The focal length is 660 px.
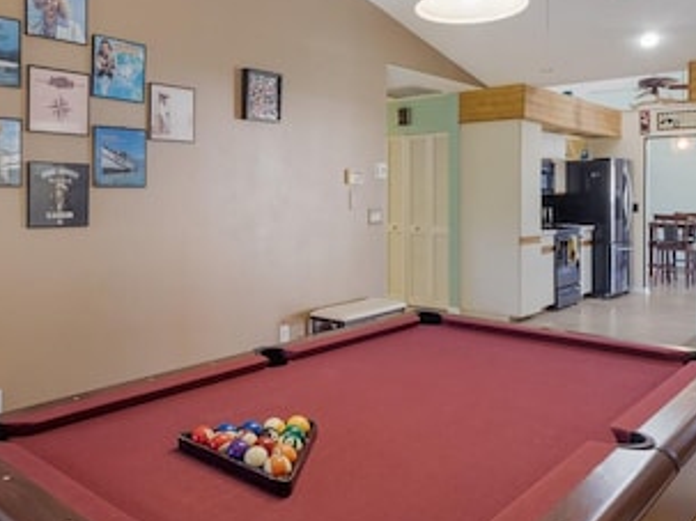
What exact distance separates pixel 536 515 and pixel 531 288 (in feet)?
18.3

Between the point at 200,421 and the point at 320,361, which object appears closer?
the point at 200,421

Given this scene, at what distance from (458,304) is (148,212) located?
4.04 meters

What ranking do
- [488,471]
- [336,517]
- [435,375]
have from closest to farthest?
[336,517] → [488,471] → [435,375]

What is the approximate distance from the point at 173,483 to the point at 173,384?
53 cm

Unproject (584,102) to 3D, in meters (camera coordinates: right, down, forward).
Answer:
(2.61, -1.82, 7.83)

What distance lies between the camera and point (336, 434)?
1.54m

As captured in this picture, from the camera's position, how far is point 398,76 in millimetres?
5636

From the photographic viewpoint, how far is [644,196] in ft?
28.8

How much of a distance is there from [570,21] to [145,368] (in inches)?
154

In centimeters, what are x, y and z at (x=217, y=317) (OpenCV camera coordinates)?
(-77, 32, 373)

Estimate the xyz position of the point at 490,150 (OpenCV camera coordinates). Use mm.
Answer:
(1292, -1057, 6406)

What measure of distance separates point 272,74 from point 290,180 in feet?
2.20

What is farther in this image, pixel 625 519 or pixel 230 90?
pixel 230 90

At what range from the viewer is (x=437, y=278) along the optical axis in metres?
6.82

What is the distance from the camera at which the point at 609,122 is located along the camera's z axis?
8.50 m

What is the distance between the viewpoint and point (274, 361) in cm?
209

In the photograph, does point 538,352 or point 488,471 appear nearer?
point 488,471

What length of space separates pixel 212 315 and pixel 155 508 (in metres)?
2.60

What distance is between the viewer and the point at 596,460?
141 cm

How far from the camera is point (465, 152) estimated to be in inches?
260

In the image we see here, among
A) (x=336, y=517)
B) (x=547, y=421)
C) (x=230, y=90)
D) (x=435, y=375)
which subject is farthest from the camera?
(x=230, y=90)

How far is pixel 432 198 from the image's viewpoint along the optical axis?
6.80 m
